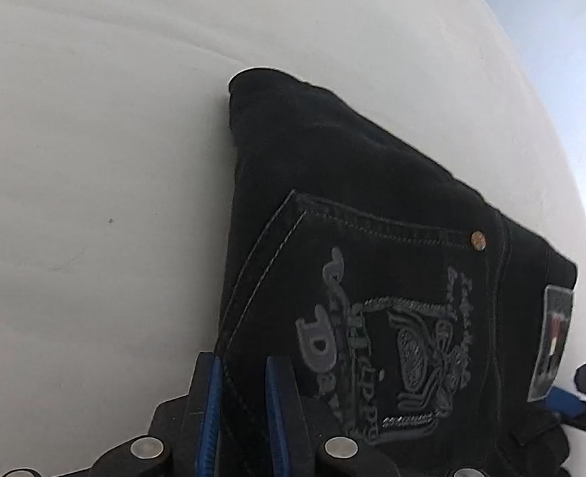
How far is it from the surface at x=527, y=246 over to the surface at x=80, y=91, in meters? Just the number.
0.236

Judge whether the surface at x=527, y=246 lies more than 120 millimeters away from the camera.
yes

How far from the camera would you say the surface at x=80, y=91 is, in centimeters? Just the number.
14.9

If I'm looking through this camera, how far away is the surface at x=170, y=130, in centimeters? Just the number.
16.6

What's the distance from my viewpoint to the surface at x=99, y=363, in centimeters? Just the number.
11.6

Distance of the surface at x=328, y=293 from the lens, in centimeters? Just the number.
13.5

